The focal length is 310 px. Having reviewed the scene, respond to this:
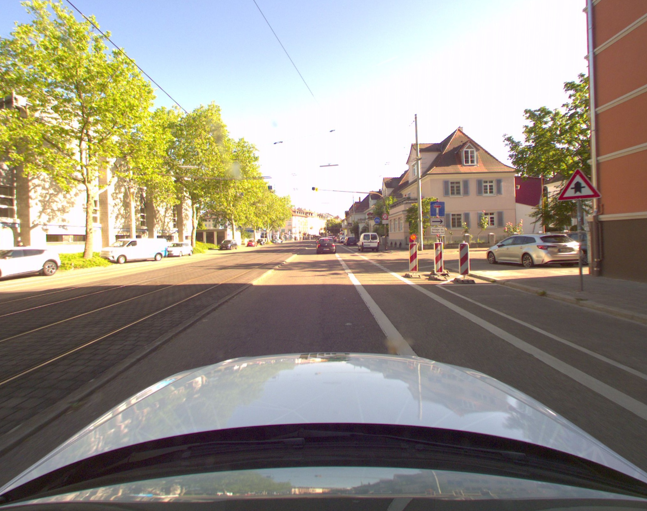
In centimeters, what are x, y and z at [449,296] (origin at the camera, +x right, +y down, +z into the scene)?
(312, 99, 776)

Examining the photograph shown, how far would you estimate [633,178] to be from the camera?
8022 mm

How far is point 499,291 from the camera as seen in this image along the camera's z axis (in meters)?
8.33

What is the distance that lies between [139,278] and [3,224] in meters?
15.8

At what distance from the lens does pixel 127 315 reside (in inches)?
231

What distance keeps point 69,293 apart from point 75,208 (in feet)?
71.4

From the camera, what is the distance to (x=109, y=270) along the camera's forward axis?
1811 cm

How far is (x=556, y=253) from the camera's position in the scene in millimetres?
11866

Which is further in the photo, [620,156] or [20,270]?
[20,270]

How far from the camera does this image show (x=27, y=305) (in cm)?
693

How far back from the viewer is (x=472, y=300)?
7.23m

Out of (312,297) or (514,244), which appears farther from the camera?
(514,244)

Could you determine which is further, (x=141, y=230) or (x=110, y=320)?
(x=141, y=230)

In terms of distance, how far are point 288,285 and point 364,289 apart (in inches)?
96.1

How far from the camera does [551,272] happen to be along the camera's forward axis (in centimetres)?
1055

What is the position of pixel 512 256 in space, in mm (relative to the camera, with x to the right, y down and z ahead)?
(8498, 6, 14011)

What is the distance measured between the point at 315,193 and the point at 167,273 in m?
16.6

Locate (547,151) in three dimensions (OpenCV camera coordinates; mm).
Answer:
(11849, -5458, 16111)

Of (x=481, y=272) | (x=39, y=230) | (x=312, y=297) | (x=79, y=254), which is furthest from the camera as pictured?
(x=79, y=254)

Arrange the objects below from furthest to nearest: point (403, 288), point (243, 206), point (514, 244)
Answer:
point (243, 206), point (514, 244), point (403, 288)

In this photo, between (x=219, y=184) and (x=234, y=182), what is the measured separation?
183 centimetres

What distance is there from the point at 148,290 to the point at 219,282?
2.09 m

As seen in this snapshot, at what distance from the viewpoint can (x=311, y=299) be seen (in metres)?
7.55
